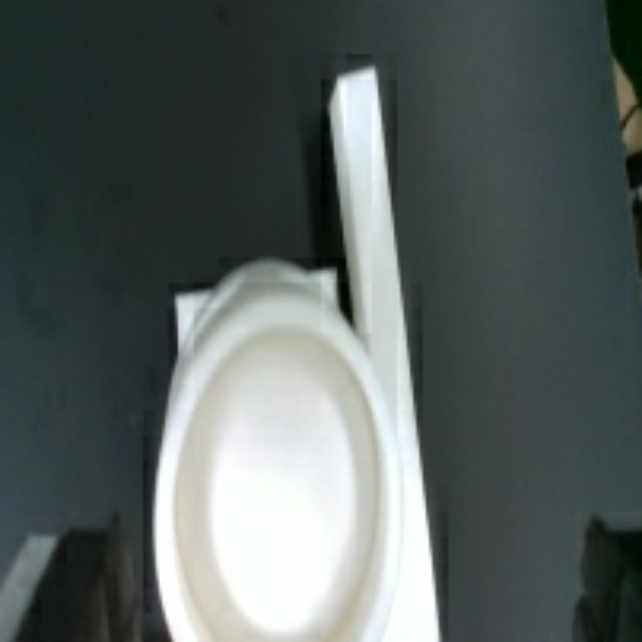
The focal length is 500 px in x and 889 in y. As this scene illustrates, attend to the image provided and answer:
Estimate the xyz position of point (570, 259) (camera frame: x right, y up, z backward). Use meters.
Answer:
(0.150, 0.021, -0.301)

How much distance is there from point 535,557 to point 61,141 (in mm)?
291

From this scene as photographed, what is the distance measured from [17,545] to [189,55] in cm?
16.6

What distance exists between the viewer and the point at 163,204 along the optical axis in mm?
268

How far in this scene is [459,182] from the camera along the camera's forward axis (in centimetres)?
29.2

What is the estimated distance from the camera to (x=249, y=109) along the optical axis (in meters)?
0.28

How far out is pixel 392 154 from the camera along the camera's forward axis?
0.29m

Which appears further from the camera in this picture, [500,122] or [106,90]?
[500,122]

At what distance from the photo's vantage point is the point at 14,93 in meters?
0.26

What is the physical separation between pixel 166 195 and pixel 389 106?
0.417ft

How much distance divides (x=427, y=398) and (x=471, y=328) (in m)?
0.04

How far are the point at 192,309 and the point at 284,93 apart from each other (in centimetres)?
8.4

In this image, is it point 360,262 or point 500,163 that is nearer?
point 360,262

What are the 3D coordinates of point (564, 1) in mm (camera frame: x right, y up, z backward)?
(148, 110, -304)

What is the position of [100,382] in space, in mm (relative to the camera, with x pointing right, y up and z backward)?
(-114, -18, -261)

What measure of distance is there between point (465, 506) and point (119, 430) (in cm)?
19.0

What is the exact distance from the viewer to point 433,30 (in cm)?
29.2

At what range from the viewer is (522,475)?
0.960 feet

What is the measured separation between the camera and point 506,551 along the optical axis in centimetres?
29.0

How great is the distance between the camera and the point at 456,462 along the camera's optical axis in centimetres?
28.7

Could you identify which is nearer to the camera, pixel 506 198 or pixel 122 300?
pixel 122 300
